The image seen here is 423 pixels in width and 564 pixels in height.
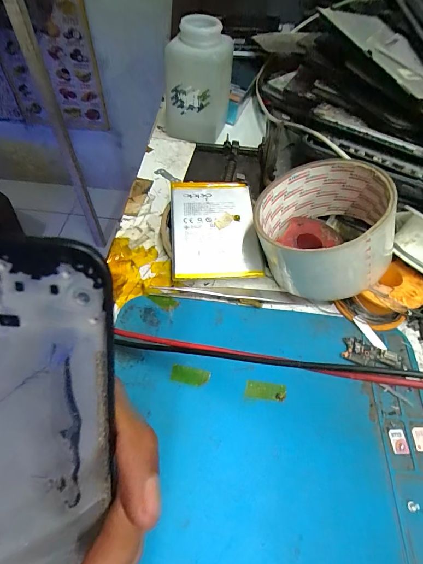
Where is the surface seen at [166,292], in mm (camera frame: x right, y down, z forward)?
(-31, 7, 223)

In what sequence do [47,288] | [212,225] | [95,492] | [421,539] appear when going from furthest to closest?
[212,225] > [421,539] > [95,492] > [47,288]

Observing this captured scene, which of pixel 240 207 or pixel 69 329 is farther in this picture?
pixel 240 207

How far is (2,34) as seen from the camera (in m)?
1.093

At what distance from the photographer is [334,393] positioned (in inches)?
7.61

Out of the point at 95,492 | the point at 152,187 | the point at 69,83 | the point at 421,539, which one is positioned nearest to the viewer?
the point at 95,492

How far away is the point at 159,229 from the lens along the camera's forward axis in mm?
257

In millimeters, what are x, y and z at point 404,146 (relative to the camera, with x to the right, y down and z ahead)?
(140, -98, 233)

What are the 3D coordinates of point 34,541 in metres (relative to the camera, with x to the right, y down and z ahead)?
(-0.063, 0.092, 0.114)

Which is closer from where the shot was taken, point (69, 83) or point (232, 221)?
point (232, 221)

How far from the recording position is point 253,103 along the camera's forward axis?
0.371 metres

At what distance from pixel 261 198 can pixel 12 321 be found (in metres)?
0.177

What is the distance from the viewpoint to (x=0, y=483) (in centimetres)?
9.9

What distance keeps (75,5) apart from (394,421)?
147.1 centimetres

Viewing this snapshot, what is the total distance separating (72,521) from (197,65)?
1.092 feet

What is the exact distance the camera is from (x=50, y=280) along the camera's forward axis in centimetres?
7.1

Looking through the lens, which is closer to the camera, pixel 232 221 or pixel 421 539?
pixel 421 539

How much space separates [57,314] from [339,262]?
147mm

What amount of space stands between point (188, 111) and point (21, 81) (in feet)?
4.188

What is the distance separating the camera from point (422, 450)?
7.13 inches

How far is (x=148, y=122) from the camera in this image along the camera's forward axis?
1.141m

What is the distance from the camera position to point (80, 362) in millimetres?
82
